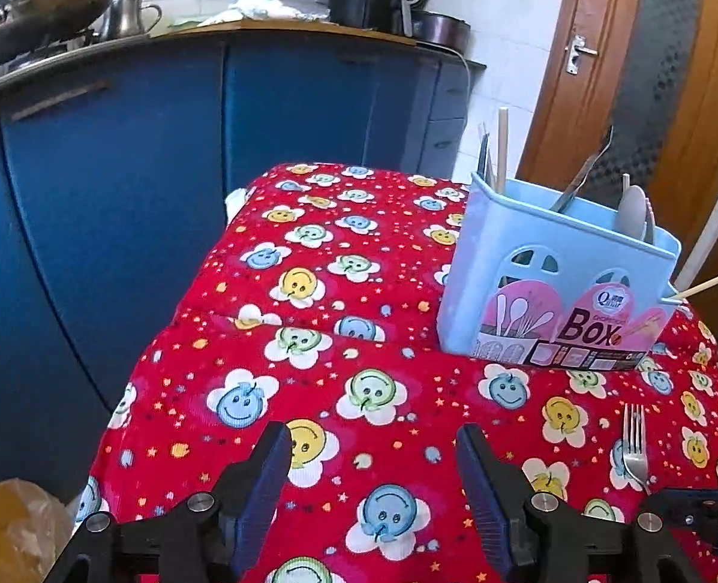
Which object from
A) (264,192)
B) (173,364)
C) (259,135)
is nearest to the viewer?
(173,364)

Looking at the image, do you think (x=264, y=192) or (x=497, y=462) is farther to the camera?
(x=264, y=192)

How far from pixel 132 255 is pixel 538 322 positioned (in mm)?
610

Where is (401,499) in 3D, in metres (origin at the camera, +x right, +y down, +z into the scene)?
(0.020, 0.099, 0.157)

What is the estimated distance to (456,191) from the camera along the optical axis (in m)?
0.473

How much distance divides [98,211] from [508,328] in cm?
56.9

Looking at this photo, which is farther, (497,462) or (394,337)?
(394,337)

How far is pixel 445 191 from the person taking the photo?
0.465 metres

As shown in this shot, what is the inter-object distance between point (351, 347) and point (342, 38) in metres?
0.765

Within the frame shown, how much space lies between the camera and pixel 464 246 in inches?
9.24

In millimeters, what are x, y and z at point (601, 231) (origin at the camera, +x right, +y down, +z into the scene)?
(139, -39, 180)

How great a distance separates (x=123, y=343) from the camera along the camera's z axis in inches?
23.51

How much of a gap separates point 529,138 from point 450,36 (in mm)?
534

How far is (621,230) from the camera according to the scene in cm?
21.5

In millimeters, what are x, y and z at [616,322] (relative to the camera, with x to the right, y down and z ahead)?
(181, 17, 215)

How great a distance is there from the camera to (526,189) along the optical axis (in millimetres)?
235

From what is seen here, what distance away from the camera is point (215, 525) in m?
0.067

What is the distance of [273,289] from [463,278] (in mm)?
139

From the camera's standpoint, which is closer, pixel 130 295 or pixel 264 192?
pixel 264 192

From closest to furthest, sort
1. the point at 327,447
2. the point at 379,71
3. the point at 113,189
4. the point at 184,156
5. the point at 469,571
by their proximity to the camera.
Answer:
the point at 469,571 → the point at 327,447 → the point at 113,189 → the point at 184,156 → the point at 379,71

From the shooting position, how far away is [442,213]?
407mm

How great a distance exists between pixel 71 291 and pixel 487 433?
0.608m

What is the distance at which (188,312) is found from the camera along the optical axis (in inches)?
9.34
